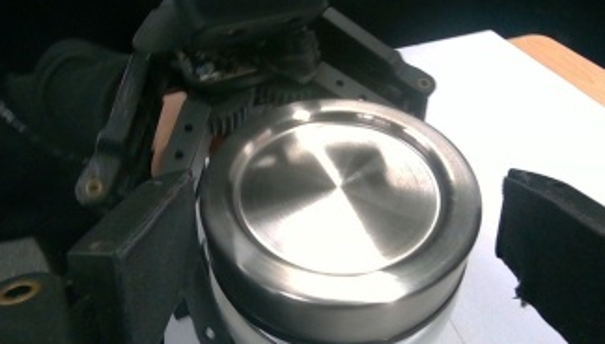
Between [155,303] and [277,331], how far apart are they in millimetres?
37

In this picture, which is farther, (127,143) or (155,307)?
(127,143)

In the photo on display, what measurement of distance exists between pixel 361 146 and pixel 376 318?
0.05m

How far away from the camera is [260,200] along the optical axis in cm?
11.2

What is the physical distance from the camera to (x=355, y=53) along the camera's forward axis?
15.8 cm

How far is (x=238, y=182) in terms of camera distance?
115 millimetres

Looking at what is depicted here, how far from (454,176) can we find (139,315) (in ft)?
0.29

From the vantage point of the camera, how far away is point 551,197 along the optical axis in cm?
8.0

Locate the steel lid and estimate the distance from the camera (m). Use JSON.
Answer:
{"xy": [340, 214], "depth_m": 0.109}

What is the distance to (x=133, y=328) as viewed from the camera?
0.07 metres

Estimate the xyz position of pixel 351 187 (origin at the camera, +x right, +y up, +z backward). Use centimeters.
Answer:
(1.4, -0.4, -11.4)

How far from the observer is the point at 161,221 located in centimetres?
7.7

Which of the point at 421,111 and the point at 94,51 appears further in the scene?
the point at 94,51

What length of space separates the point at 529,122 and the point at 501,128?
0.04m

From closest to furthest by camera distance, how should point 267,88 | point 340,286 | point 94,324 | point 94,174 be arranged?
point 94,324, point 340,286, point 94,174, point 267,88

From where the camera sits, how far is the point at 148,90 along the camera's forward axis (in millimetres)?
143

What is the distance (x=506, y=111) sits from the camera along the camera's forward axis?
1.515 ft

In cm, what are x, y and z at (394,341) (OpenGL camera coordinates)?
(2.4, -4.3, -10.3)
